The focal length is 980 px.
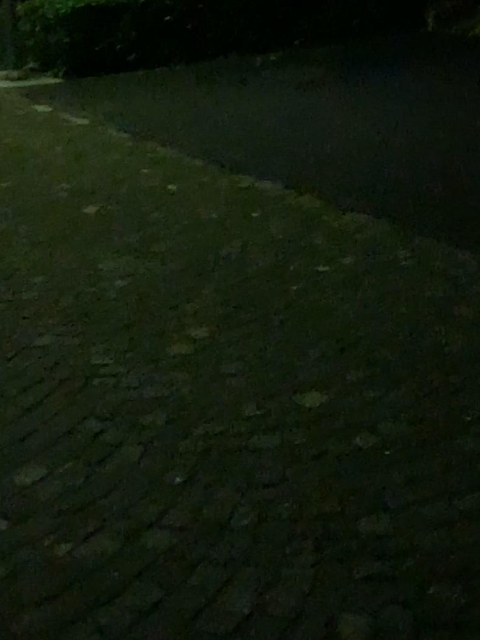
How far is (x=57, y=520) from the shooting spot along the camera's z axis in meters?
2.60

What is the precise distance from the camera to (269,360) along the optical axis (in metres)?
3.44

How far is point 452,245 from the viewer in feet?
14.8

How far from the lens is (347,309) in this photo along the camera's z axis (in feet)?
12.6

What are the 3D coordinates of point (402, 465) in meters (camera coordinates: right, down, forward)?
(0.46, 0.42, 2.79)

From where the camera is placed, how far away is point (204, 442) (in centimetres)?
293

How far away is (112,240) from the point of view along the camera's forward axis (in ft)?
15.1

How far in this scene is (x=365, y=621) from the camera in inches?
86.4

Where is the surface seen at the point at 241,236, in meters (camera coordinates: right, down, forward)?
(0.01, -0.40, 4.63)

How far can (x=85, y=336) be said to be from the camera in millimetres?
3648

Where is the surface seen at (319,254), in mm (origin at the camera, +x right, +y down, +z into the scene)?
(359, -295, 4402)

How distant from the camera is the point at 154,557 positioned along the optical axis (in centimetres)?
244
